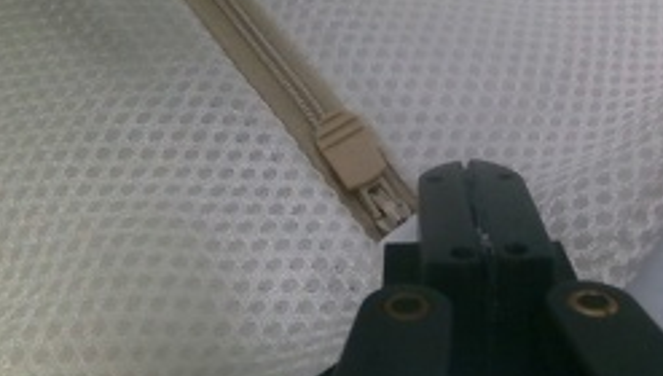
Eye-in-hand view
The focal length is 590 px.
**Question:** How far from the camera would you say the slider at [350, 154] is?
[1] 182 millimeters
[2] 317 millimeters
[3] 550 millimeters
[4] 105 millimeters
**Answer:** [4]

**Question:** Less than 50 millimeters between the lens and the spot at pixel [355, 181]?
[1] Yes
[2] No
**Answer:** [2]

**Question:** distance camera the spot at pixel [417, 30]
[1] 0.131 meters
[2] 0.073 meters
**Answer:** [1]

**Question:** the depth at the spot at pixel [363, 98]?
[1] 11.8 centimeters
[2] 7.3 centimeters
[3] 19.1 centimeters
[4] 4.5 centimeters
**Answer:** [1]

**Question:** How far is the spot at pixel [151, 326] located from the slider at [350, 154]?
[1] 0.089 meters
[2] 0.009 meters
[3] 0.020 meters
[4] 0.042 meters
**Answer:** [4]

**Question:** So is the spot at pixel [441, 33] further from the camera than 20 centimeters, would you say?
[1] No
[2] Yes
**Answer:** [1]

